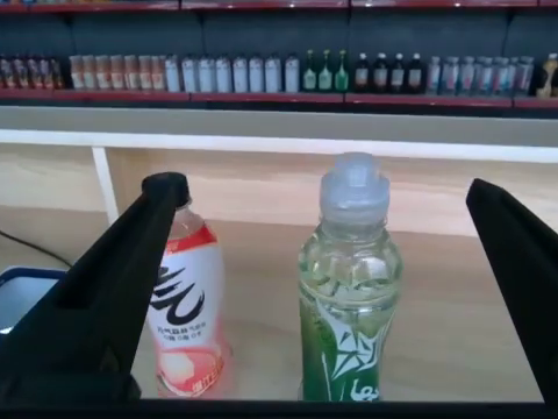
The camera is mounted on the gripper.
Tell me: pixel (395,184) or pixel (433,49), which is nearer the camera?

pixel (395,184)

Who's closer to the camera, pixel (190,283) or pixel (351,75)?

pixel (190,283)

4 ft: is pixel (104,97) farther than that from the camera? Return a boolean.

true

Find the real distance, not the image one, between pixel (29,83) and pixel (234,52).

3 ft

